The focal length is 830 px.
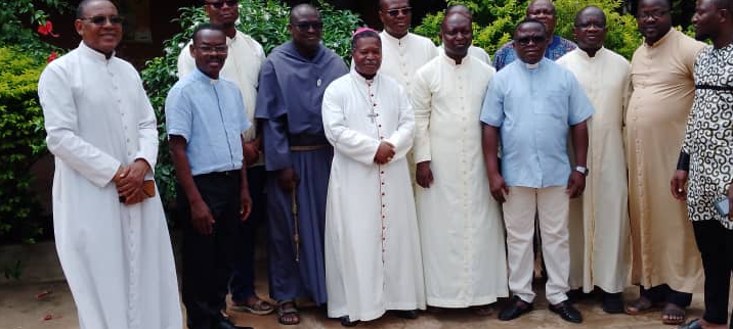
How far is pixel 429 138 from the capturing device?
4.77 metres

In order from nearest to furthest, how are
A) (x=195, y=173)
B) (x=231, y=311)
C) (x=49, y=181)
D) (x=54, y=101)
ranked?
(x=54, y=101) < (x=195, y=173) < (x=231, y=311) < (x=49, y=181)

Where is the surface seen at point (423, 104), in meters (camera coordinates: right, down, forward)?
(0.33, -0.34, 4.76)

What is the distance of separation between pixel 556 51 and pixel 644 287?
156 cm

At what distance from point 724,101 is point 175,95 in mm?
2676

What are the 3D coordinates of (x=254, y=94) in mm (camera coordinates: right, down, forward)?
(-656, -411, 4878)

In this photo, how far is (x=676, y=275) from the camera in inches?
184

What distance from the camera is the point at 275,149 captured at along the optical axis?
464 centimetres

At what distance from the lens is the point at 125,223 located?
12.5 feet

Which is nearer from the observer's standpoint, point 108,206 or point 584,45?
point 108,206

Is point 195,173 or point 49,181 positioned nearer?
point 195,173

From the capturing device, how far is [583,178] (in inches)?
182

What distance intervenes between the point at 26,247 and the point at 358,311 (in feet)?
8.17

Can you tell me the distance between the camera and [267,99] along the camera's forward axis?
4.67 m

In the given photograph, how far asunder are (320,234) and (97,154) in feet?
5.11

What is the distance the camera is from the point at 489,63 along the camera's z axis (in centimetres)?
520

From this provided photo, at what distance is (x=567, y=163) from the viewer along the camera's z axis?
4.64m

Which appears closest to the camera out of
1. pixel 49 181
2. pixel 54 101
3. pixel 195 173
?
pixel 54 101

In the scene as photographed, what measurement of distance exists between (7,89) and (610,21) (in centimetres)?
437

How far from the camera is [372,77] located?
4636mm

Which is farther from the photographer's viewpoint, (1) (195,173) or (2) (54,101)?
(1) (195,173)

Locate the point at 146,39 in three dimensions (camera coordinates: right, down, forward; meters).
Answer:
(-2.50, -1.43, 9.49)

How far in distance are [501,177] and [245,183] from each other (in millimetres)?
1425
